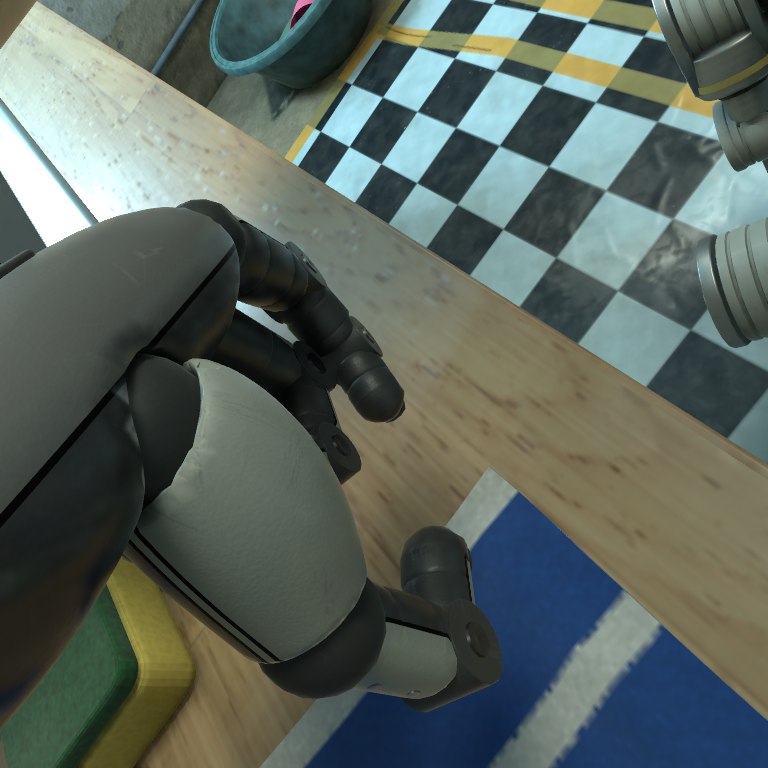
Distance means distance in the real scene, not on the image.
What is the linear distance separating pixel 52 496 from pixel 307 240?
0.238 m

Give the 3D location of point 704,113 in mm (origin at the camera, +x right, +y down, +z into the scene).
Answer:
(560, -473, 1225)

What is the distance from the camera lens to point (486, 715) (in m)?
0.177

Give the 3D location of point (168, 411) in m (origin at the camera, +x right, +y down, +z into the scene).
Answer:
(-0.023, 0.003, 0.075)

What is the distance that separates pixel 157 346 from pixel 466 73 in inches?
68.01

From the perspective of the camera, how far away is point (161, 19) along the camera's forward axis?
7.111 feet

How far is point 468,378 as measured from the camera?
216 millimetres

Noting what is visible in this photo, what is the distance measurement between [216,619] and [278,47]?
193.5cm

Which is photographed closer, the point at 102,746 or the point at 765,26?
the point at 102,746

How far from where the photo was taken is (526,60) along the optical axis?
153.1 cm

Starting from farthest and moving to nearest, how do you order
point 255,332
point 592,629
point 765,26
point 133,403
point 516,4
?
1. point 516,4
2. point 765,26
3. point 592,629
4. point 255,332
5. point 133,403

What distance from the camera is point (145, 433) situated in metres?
0.073

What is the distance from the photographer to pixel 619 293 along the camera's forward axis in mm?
1212

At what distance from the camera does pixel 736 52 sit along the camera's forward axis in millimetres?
704

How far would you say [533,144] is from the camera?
1.440 metres

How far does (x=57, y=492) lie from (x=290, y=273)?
86mm

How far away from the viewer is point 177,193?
36.9cm

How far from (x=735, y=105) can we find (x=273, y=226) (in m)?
0.656

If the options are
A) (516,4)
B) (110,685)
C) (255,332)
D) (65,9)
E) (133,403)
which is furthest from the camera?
(65,9)

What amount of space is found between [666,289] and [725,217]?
0.145 metres

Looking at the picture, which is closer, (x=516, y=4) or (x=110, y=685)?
(x=110, y=685)

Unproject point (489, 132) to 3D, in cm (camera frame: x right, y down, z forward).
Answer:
(23.0, -54.8, 152.8)
